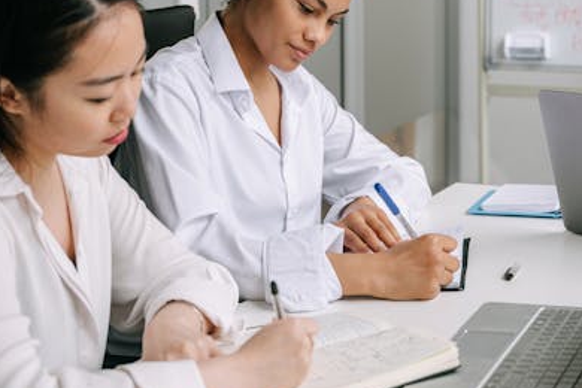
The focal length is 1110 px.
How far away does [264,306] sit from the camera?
4.91ft

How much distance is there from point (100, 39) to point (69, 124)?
9 cm

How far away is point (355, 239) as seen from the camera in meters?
1.68

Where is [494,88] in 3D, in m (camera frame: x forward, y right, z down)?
(3.75, 0.69, -0.36)

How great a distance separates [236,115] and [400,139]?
2.33 meters

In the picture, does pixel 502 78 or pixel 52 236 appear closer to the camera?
pixel 52 236

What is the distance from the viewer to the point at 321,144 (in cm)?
195

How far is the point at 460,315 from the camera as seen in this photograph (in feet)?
4.58

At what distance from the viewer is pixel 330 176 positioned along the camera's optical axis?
2056 millimetres

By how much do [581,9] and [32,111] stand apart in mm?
2676

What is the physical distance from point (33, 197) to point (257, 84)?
0.70 metres

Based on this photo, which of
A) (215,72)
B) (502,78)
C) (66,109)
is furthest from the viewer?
(502,78)

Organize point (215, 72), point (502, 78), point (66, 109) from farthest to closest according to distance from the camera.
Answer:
1. point (502, 78)
2. point (215, 72)
3. point (66, 109)

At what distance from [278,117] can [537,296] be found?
59 centimetres

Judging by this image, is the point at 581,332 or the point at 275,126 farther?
the point at 275,126

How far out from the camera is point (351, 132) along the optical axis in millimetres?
2046

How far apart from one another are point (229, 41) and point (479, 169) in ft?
7.02

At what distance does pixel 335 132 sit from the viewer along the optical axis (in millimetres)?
2031

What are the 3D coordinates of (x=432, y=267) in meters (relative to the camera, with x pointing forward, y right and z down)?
(1.46, 0.19, 0.10)

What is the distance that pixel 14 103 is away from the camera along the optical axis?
1.17 m

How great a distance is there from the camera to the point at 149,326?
4.16 feet

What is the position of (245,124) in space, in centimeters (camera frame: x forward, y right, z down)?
(178, -7, -11)

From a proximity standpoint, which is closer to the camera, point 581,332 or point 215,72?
point 581,332
